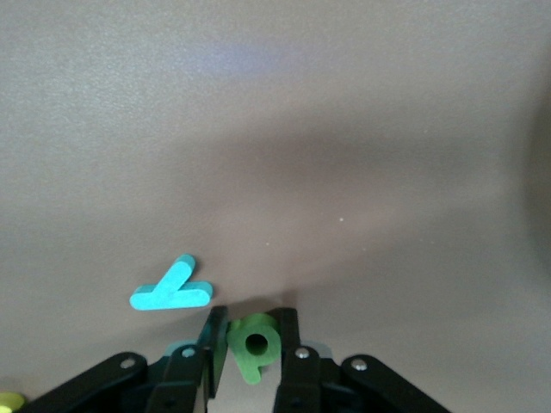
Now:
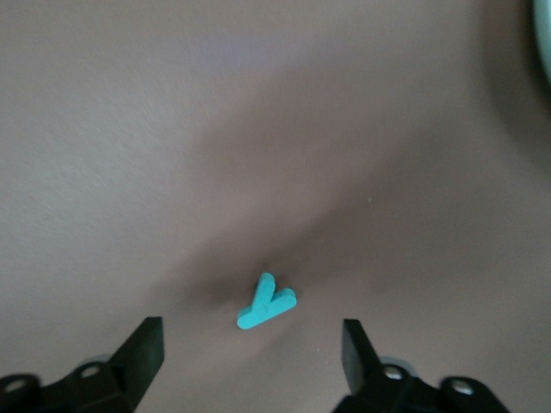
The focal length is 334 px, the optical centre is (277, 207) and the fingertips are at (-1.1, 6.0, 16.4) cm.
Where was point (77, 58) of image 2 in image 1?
out of view
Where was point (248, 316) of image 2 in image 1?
[146, 295]
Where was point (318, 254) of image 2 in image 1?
[257, 257]
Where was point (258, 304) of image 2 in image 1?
[163, 286]
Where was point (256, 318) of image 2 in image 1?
[153, 302]
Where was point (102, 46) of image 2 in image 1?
out of view
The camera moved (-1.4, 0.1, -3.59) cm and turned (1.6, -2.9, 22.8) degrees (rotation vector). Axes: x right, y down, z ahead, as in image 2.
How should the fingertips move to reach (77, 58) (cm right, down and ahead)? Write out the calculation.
In image 1: out of view, so can't triangulate
Depth by eye ≈ 15.6 cm
Right of the camera ≈ -9.5 cm
Down from the camera ≈ -7.1 cm
Offset = (right, down, depth) - fingertips = (-9.5, -7.1, 15.6) - (-1.1, 6.0, 16.4) = (-8.4, -13.1, -0.8) cm
Between the fingers? no
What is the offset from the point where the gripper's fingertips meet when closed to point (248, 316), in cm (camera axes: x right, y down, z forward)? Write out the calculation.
In image 1: (146, 295)
Lens distortion: small
Without the rotation = (146, 295) rotated by (-1.6, 2.9, -22.8) degrees = (209, 344)
Parallax in x = 209 - 248 = -39 px
Pixels from centre = 209 - 277 = -68 px
Depth = (focal length · move right - pixels from centre · move ahead) / parallax = (334 · (-1.4) - (-68) · (-3.59)) / (-39) = (-467.6 - 244.12) / (-39) = -711.72 / (-39) = 18.2 cm
Right of the camera = (x - centre x) · depth / focal length = (248 - 277) · 18.2 / 334 = -1.6 cm
Down from the camera = (y - centre y) · depth / focal length = (316 - 207) · 18.2 / 334 = 5.9 cm
Offset = (right, down, depth) - fingertips = (-1.6, 5.9, 18.2) - (-1.1, 6.0, 16.4) = (-0.5, -0.1, 1.8) cm
Between the fingers? no
